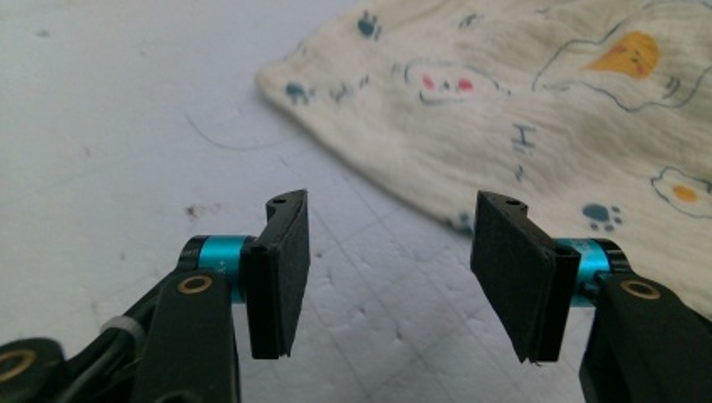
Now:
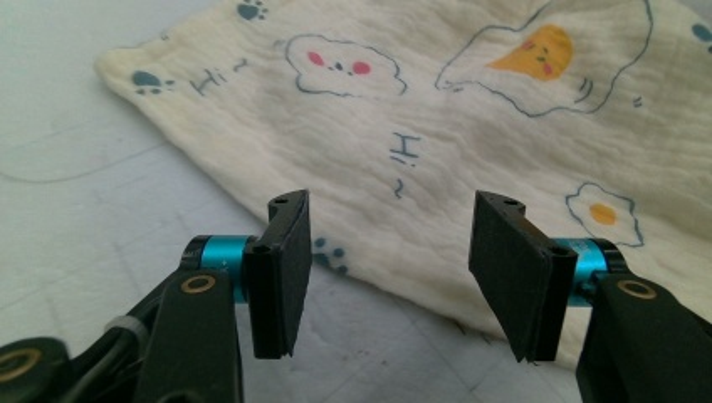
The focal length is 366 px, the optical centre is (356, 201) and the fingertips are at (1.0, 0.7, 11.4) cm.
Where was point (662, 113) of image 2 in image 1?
out of view
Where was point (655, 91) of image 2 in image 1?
out of view
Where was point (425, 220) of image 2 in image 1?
[540, 199]
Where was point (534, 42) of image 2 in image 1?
[625, 46]
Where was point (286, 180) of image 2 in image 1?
[426, 170]
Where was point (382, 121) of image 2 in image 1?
[501, 114]
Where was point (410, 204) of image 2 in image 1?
[529, 186]
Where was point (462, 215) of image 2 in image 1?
[568, 195]
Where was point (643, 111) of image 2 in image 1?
out of view
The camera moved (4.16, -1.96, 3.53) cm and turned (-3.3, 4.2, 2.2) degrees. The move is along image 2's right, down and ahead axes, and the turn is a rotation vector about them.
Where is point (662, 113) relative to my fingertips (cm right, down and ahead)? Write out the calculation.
Match in image 1: out of view, so can't triangulate
Depth by eye: about 16.7 cm
Right of the camera: about 14.1 cm
Down from the camera: about -4.1 cm
From the fingertips = (right, down, depth) - fingertips = (14.1, -4.1, 16.7) - (1.0, 0.7, 11.4) = (13.1, -4.8, 5.3) cm
Would closing now pinch that exact spot? no
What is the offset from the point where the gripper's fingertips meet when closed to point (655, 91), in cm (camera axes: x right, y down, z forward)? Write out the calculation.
Match in image 1: out of view, so can't triangulate
Depth by eye: about 17.1 cm
Right of the camera: about 14.2 cm
Down from the camera: about -5.2 cm
From the fingertips = (right, down, depth) - fingertips = (14.2, -5.2, 17.1) - (1.0, 0.7, 11.4) = (13.2, -5.9, 5.7) cm
Would closing now pinch that exact spot? no
